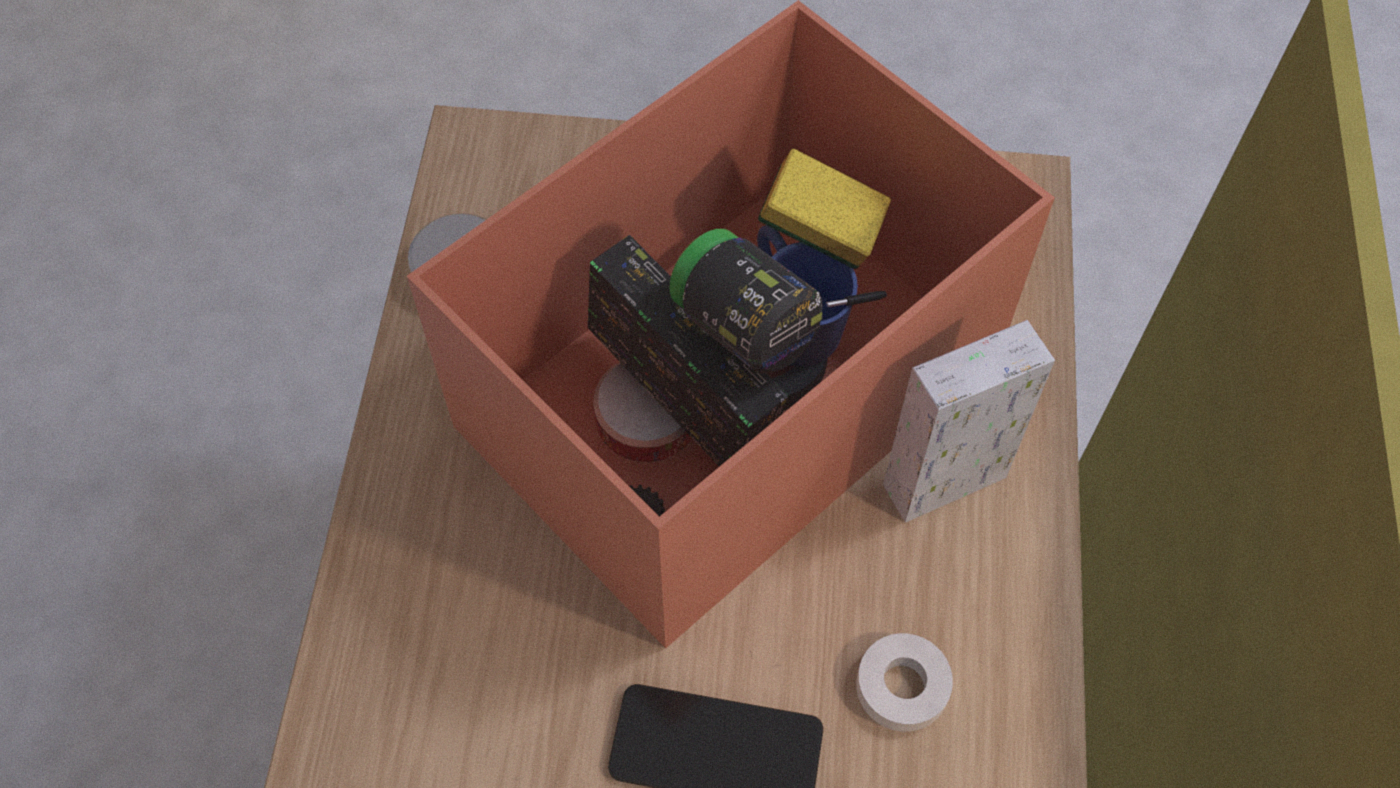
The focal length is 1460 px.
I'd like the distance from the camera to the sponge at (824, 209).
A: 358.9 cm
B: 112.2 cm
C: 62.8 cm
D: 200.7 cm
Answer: B
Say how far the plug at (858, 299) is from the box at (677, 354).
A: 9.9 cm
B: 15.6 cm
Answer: B
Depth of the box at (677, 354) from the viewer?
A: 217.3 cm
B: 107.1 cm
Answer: B
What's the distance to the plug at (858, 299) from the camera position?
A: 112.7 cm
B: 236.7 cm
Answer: A
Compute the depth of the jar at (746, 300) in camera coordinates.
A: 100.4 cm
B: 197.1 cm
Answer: A
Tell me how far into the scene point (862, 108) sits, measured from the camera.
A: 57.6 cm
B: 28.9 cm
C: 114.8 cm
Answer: C
